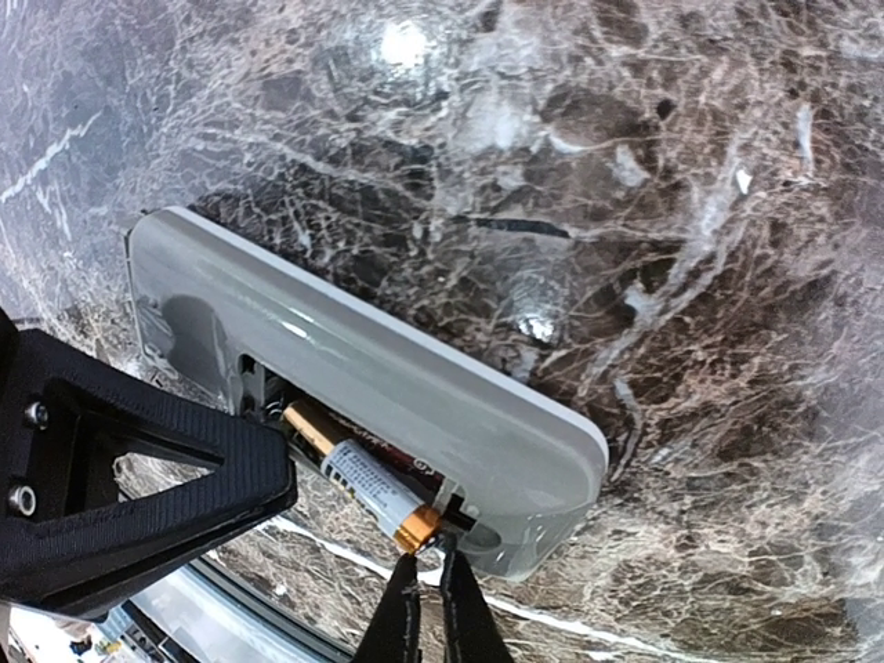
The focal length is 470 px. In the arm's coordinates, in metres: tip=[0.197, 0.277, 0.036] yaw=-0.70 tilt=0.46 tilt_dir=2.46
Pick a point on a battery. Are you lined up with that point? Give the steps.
Battery: at (358, 478)
Going straight down, the gripper lands at: (476, 496)
Gap right in the picture ≈ -0.018 m
Gap up in the picture ≈ 0.019 m
Picture right, in the arm's axes = (cos(yaw), sin(yaw)) = (cos(-0.70), sin(-0.70)) = (0.765, -0.644)
Picture up, in the arm's axes = (-sin(yaw), cos(yaw)) = (0.644, 0.765)
Move = gap right × picture right + gap up × picture up = -0.018 × (0.765, -0.644) + 0.019 × (0.644, 0.765) = (-0.002, 0.026) m
New position = tip + move = (0.197, 0.277) + (-0.002, 0.026) = (0.195, 0.303) m
Length of the move = √((-0.002)² + 0.026²) = 0.026 m
Lined up (within 0.02 m)? 0.026 ≥ 0.02, so no
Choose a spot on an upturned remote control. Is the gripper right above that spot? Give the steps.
Upturned remote control: at (401, 373)
Going straight down, the gripper lands at: (476, 496)
Gap right in the picture ≈ -0.010 m
Gap up in the picture ≈ 0.044 m
Picture right, in the arm's axes = (cos(yaw), sin(yaw)) = (cos(-0.70), sin(-0.70)) = (0.765, -0.644)
Picture up, in the arm's axes = (-sin(yaw), cos(yaw)) = (0.644, 0.765)
Move = gap right × picture right + gap up × picture up = -0.010 × (0.765, -0.644) + 0.044 × (0.644, 0.765) = (0.021, 0.040) m
New position = tip + move = (0.197, 0.277) + (0.021, 0.040) = (0.218, 0.317) m
Length of the move = √(0.021² + 0.040²) = 0.045 m
Lined up (within 0.02 m)? 0.045 ≥ 0.02, so no
